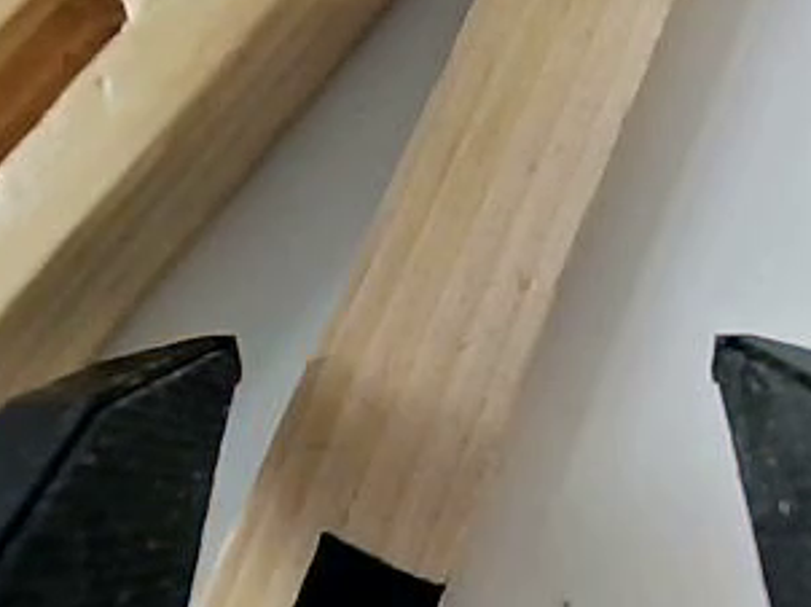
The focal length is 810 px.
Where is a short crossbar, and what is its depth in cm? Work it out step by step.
Location: (492, 135)
Edge pixels: (394, 179), (570, 251)
Size in the image = √((570 - 394)² + (251 - 179)²) = 190 px
Actual size ≈ 2.5 cm
Distance = focal length · actual size / size in the image = 810 · 2.5 / 190 = 10.7 cm
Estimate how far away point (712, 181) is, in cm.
11.9
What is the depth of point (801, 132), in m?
0.12
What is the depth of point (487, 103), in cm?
10.9
